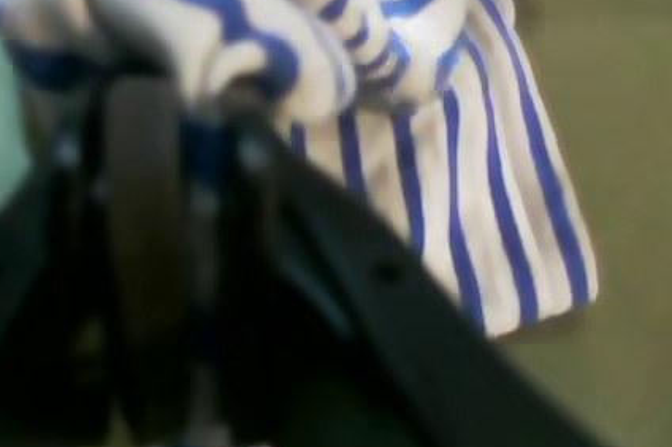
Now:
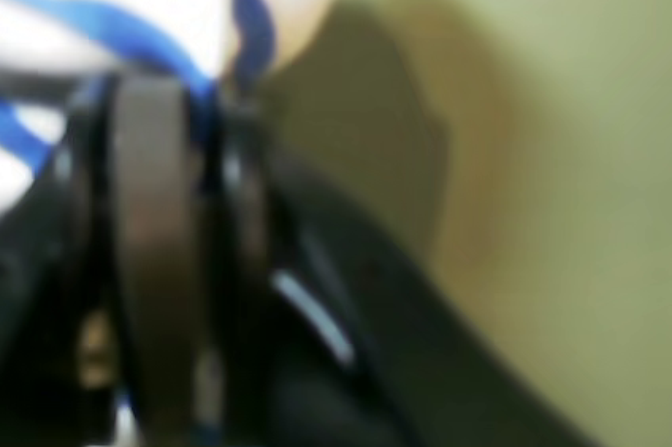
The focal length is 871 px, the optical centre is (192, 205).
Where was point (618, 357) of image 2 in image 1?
[608, 54]
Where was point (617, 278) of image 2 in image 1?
[612, 24]
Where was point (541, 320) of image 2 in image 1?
[577, 35]
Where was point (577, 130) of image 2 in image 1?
out of view
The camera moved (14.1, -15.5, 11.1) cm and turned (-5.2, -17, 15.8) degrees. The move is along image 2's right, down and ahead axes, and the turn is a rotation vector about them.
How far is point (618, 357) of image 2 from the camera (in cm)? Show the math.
Match in image 1: (608, 54)
Lens distortion: small
With the camera's turn undone = (608, 54) rotated by (5.2, 17, -15.8) degrees = (917, -248)
Shift in y = -248 - 357 = -605 px
Pixels from centre = -248 - 205 = -453 px
Depth = (focal length * move down - pixels from centre * move ahead) / shift = (871 * (-15.5) - (-453) * 11.1) / (-605) = (-13500.5 - (-5028.3)) / (-605) = -8472.2 / (-605) = 14.0 cm
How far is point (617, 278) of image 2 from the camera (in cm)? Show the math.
Match in image 1: (612, 24)
Lens distortion: small
With the camera's turn undone = (612, 24) rotated by (5.2, 17, -15.8) degrees = (913, -287)
Shift in y = -287 - 278 = -565 px
Pixels from centre = -287 - 205 = -492 px
Depth = (focal length * move down - pixels from centre * move ahead) / shift = (871 * (-15.5) - (-492) * 11.1) / (-565) = (-13500.5 - (-5461.2)) / (-565) = -8039.3 / (-565) = 14.2 cm
